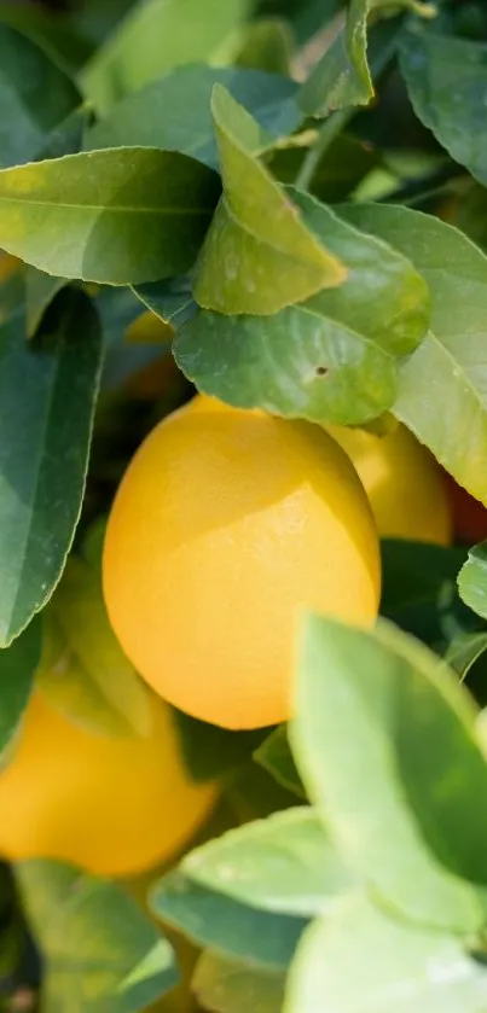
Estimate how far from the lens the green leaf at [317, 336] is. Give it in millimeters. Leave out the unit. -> 375
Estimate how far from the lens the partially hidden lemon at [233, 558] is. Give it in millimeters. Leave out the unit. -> 401
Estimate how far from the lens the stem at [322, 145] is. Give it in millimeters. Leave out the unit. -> 448
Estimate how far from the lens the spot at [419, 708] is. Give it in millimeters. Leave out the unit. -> 327
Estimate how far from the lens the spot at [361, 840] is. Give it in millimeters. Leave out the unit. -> 320
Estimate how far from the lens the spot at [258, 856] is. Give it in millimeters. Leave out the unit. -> 340
